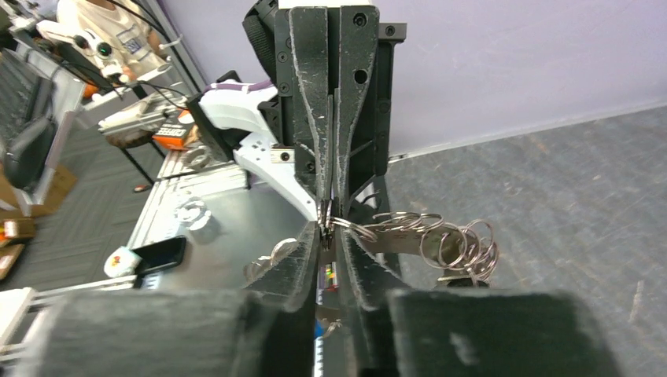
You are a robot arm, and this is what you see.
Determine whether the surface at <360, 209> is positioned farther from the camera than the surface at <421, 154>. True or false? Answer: false
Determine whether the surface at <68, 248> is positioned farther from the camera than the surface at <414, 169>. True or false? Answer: true
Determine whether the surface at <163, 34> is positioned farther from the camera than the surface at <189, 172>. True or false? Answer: false
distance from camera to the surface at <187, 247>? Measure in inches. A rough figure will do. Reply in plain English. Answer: About 29in.
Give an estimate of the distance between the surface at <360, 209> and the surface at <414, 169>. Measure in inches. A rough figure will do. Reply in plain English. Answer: It comes to 10in.
